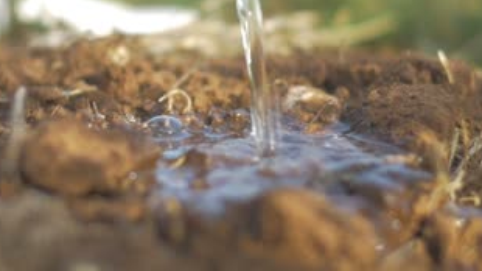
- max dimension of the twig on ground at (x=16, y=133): 3.7 cm.
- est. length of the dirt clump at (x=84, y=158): 5.5 cm.
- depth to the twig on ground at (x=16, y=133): 49.8 cm.
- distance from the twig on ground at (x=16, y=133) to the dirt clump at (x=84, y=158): 3.0 cm.
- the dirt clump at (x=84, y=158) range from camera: 49.6 cm.
